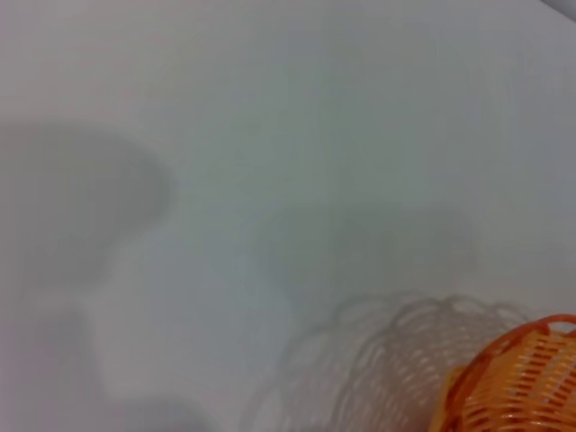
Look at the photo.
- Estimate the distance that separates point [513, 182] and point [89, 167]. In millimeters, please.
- 224 mm
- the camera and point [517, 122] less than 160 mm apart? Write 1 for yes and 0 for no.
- 0
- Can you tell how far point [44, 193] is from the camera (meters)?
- 0.166 m
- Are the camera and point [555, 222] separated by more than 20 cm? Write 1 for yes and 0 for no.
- 1
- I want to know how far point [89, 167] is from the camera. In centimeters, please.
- 17.4 cm
